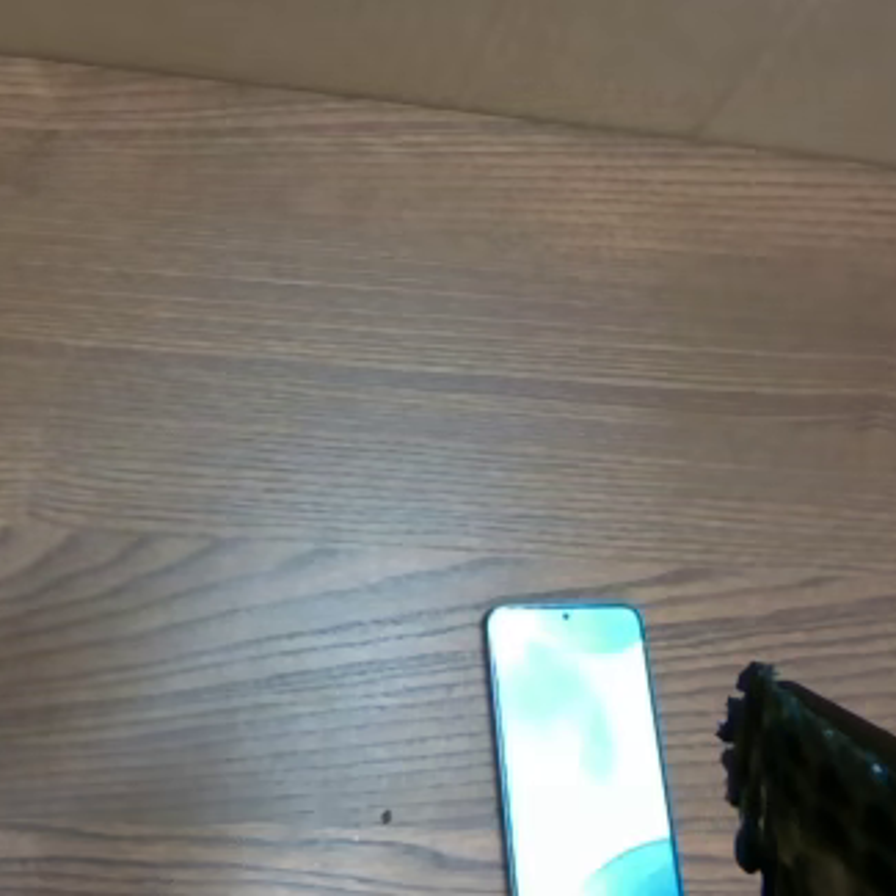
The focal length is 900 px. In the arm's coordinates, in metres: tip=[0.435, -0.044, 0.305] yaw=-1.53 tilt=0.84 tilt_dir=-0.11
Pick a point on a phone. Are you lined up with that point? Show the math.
Phone: pixel (574, 704)
Going straight down, the gripper lands at: (191, 738)
Offset right in the image ~ 0.170 m
Offset up in the image ~ 0.016 m
Image right, in the arm's axes = (cos(yaw), sin(yaw)) = (cos(-1.53), sin(-1.53)) = (0.041, -0.999)
Image up, in the arm's axes = (-sin(yaw), cos(yaw)) = (0.999, 0.041)
Move = offset right * image right + offset up * image up = 0.170 * (0.041, -0.999) + 0.016 * (0.999, 0.041) = (0.023, -0.169) m
Target = tip + move = (0.435, -0.044) + (0.023, -0.169) = (0.458, -0.213) m
Distance to move = sqrt(0.023**2 + (-0.169)**2) = 0.171 m
Lined up (within 0.02 m)? 0.171 >= 0.02, so no
